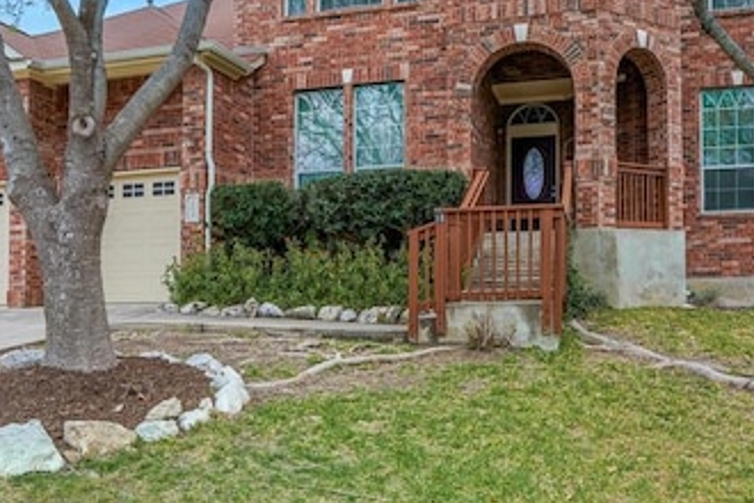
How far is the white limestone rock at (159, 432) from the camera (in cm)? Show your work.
Edges: (134, 432), (178, 429)
Real size ≈ 28.6 cm
Size in the image = √((178 − 134)² + (432 − 429)²) = 44 px
Focal length ≈ 730 px
Distance = focal length × real size ÷ size in the image = 730 × 28.6 ÷ 44 = 474.5 cm
